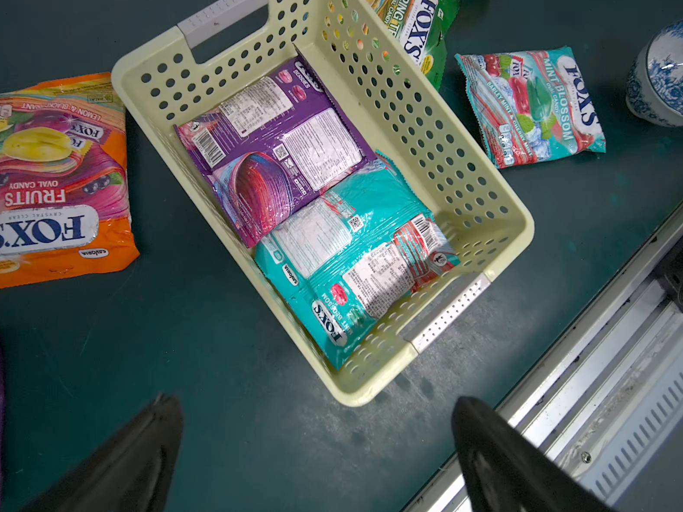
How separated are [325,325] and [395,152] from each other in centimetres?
18.9

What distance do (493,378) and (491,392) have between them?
13 mm

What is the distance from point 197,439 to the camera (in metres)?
0.253

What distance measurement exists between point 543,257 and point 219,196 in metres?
0.353

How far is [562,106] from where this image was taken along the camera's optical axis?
0.352 m

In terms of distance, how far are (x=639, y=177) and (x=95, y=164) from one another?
60.4 centimetres

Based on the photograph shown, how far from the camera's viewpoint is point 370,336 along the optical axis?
0.272m

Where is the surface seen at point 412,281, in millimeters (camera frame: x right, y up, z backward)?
(64, -22, -278)

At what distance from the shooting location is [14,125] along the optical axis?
23.1 cm

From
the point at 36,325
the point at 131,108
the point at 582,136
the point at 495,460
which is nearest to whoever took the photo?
the point at 495,460

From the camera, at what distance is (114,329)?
0.815 feet

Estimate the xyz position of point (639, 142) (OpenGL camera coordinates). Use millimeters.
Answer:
(373, 134, -396)

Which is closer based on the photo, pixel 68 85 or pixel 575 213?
pixel 68 85

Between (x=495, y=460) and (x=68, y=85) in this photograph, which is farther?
(x=68, y=85)

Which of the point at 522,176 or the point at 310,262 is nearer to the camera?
the point at 310,262

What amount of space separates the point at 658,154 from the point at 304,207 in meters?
0.459

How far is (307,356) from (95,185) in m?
0.234

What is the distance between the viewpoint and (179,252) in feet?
0.877

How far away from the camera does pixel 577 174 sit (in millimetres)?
370

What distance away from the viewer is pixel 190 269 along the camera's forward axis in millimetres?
268

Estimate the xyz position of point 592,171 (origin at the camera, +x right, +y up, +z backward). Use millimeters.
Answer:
(301, 96, -376)

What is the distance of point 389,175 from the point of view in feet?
0.961

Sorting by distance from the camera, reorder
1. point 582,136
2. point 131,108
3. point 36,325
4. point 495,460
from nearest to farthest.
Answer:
point 495,460 < point 131,108 < point 36,325 < point 582,136
